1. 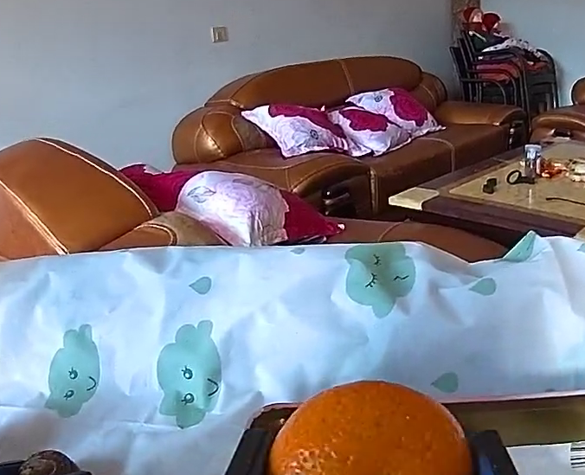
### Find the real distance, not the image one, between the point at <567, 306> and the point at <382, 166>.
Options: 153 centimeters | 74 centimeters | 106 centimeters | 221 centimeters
221 centimeters

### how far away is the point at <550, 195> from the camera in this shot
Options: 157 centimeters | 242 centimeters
157 centimeters

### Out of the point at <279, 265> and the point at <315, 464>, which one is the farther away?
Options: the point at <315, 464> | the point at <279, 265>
the point at <279, 265>

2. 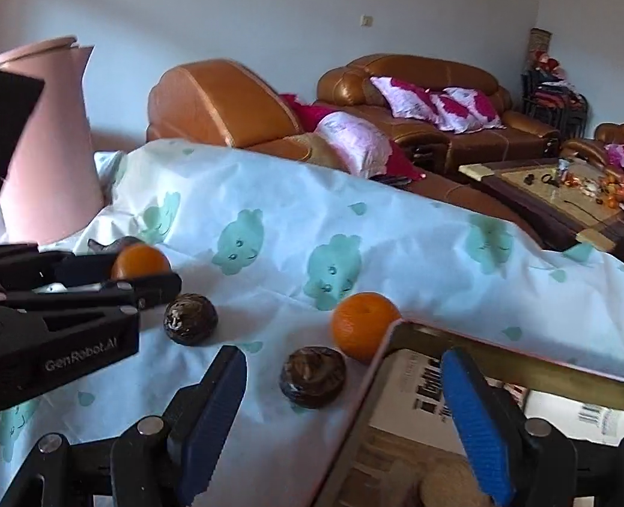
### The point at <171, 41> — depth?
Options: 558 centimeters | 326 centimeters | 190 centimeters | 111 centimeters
190 centimeters

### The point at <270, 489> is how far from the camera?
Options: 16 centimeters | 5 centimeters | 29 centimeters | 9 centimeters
16 centimeters

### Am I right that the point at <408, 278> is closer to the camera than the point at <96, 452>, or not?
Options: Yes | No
No

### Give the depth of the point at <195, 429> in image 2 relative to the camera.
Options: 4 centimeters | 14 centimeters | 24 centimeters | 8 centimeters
8 centimeters

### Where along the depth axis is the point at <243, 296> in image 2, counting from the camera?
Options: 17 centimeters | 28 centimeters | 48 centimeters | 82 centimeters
28 centimeters

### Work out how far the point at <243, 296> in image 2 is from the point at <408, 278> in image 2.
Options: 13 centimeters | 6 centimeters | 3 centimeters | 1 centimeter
13 centimeters

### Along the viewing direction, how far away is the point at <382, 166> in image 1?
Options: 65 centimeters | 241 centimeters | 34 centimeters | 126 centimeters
241 centimeters

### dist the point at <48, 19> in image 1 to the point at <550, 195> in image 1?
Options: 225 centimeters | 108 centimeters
225 centimeters

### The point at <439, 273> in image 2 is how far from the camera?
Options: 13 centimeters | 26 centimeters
26 centimeters

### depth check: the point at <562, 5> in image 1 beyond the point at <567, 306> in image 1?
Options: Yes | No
Yes

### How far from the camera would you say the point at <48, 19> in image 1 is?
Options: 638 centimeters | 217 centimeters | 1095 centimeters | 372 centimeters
217 centimeters

